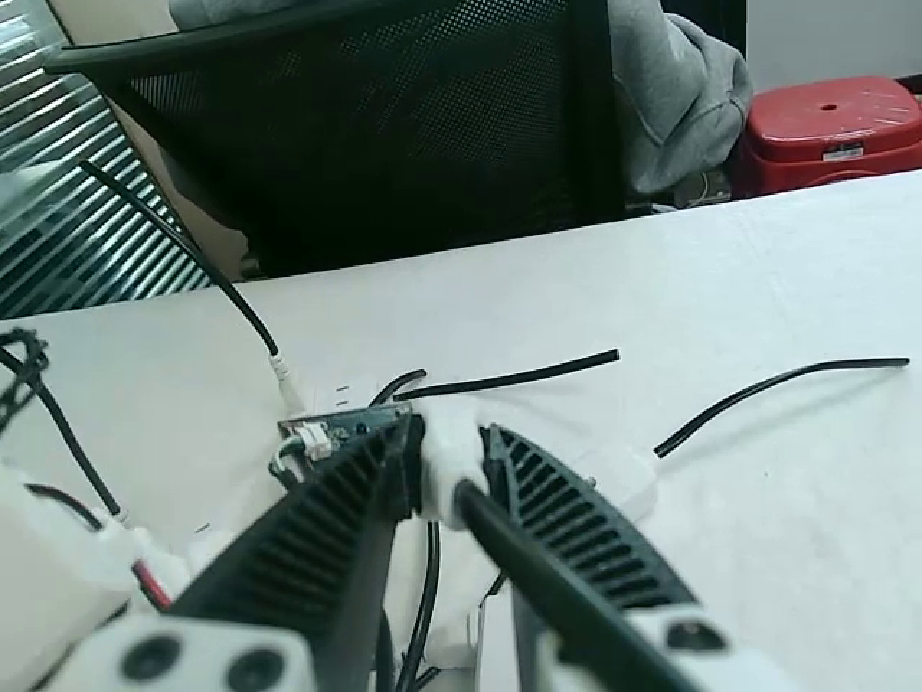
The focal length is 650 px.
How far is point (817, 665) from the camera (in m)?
0.22
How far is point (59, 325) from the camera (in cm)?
57.2
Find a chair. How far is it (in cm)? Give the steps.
Position in the image: (359, 130)
Opposite edges: (154, 138), (618, 138)
Size in the image = 618 - 154 = 464 px
Physical size ≈ 39.7 cm
Depth = focal length × physical size / size in the image = 650 × 39.7 / 464 = 55.6 cm
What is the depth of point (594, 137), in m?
0.56
